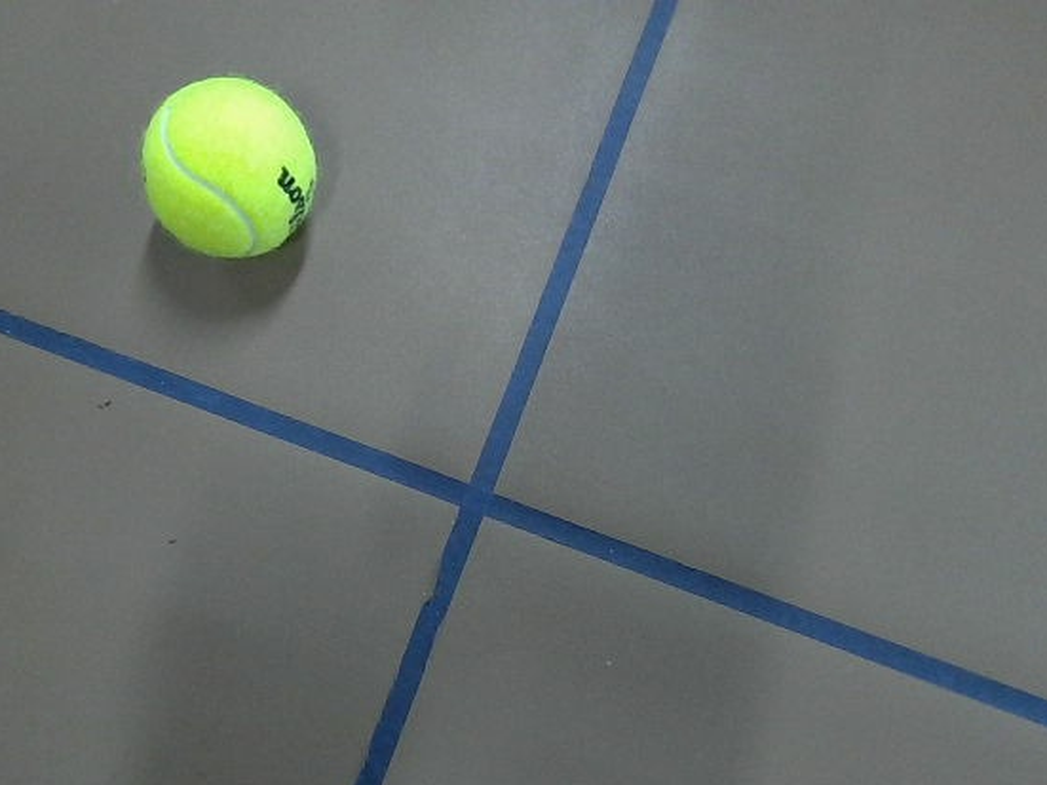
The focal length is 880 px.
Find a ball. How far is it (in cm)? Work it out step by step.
Pixel: (228, 153)
Endpoints: (228, 76), (228, 257)
Size in the image = 257 - 76 = 181 px
Physical size ≈ 6.6 cm
Depth = focal length * physical size / size in the image = 880 * 6.6 / 181 = 32.1 cm
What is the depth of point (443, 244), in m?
0.378
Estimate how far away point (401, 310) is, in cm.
37.3
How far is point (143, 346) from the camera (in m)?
0.369
